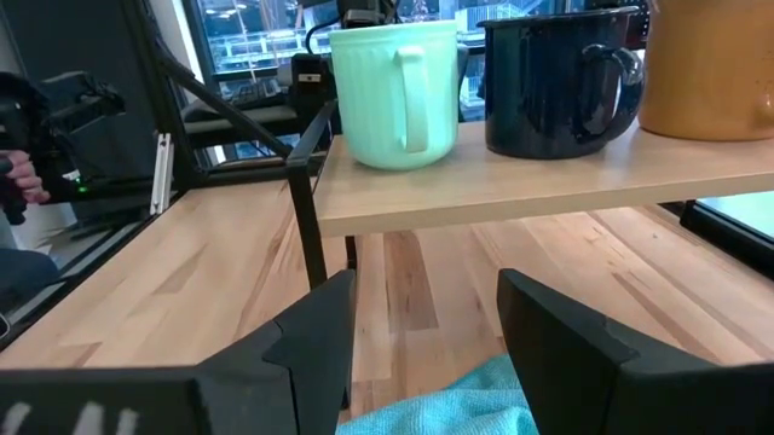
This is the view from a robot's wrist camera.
Query: If a crop mistakenly cut the amber mug at (708, 100) out of the photo, which half was removed, left or right?
Result: Right
Query: If the black mug at (560, 59) should be pushed away from the teal mug at (396, 74), do the fingers go on its right or left side in the camera image?
Result: Left
Query: Between the claim that the teal mug at (396, 74) is further left than the amber mug at (708, 100) and the claim that the amber mug at (708, 100) is further left than the teal mug at (396, 74), which is mistaken, the first claim or the second claim?
Result: The second claim
Query: If a tool must reach the handle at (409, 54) from the side facing the black mug at (560, 59), is that left or right, from the camera's view?
Result: Right
